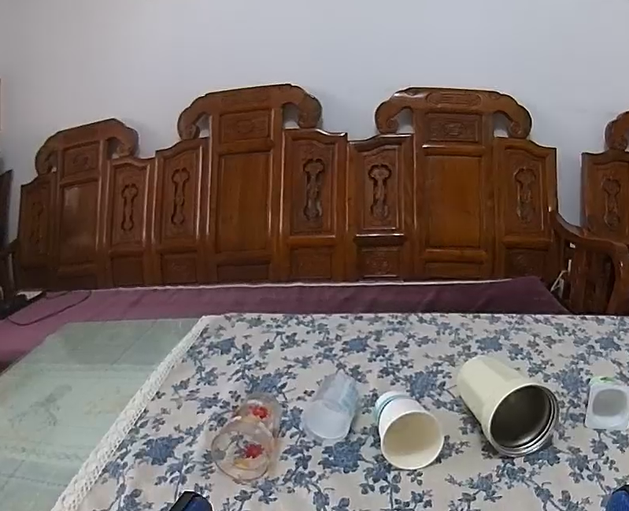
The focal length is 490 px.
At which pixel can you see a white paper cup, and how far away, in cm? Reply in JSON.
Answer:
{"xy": [408, 430], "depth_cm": 48.1}

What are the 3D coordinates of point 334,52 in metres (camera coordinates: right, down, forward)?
(0.043, -0.720, 1.606)

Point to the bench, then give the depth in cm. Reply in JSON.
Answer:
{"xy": [385, 299], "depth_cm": 137.6}

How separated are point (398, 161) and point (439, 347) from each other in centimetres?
93.3

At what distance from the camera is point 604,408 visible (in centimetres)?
50.7

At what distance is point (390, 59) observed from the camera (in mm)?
1579

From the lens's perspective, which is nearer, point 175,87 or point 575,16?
point 575,16

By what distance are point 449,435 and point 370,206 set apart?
44.32 inches

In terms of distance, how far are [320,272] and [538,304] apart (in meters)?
0.701

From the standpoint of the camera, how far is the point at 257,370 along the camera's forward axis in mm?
745

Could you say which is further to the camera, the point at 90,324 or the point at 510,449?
the point at 90,324

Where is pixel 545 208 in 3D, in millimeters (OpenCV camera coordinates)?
(760, -183, 1491)

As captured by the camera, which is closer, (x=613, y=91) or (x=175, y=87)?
(x=613, y=91)

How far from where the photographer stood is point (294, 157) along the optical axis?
1644mm

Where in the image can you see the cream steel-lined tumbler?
(508, 406)

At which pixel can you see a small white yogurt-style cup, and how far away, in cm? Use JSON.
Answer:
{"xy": [608, 402], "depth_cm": 50.5}

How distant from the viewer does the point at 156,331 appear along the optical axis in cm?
94.8

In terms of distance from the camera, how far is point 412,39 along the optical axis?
5.093 feet

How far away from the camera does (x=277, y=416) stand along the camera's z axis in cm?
54.8

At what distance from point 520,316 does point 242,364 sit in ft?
1.799

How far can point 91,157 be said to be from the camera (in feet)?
5.838

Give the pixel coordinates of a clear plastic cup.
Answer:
[331,406]
